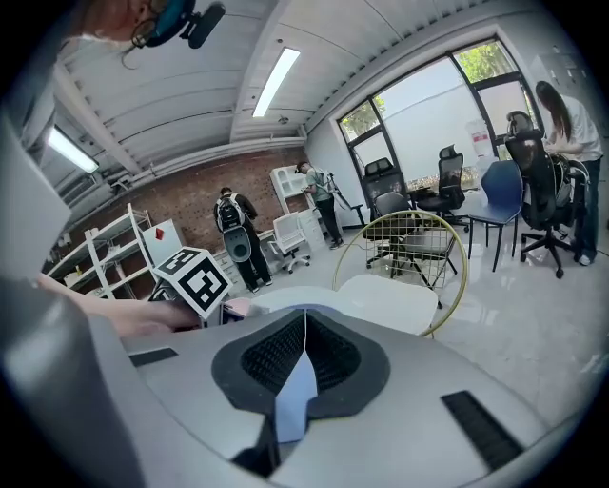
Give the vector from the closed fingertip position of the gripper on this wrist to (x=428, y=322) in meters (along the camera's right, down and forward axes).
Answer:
(0.372, 0.196, 0.212)

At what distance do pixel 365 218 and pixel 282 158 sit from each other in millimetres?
2437

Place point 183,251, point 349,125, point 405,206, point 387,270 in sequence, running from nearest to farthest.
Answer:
point 183,251 < point 405,206 < point 387,270 < point 349,125

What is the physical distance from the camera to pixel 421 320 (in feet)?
1.11

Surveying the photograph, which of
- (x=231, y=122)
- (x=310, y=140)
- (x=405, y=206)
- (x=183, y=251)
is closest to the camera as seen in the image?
(x=183, y=251)

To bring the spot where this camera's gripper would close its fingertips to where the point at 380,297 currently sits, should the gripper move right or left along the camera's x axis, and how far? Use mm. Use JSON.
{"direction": "right", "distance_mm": 303}

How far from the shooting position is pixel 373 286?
595 millimetres

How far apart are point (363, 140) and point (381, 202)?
7.972ft

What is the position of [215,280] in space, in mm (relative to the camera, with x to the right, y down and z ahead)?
(-127, 58, 178)

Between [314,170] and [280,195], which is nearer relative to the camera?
[314,170]

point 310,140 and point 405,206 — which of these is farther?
point 310,140

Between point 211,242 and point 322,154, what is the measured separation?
10.251ft

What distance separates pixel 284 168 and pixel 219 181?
1.39 metres

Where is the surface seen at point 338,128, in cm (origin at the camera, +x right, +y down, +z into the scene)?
(70.8, -248.0, 272.1)

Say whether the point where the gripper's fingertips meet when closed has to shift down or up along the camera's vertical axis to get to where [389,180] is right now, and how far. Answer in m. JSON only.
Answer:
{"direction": "up", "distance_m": 0.753}

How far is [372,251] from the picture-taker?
6.339 feet

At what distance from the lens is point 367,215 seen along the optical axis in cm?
299.4

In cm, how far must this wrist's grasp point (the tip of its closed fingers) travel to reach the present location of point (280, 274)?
235.9

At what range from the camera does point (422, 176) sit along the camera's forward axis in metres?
1.98

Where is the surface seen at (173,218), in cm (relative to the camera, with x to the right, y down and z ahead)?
(-245.8, -38.0, 210.0)

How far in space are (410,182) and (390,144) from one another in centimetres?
79.3

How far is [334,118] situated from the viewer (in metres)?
2.61

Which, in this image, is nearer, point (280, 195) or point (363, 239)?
point (363, 239)

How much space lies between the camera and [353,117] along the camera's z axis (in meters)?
2.44

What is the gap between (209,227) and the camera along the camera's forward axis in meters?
2.44

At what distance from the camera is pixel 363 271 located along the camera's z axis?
1.59 m

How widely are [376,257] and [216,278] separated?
1630 mm
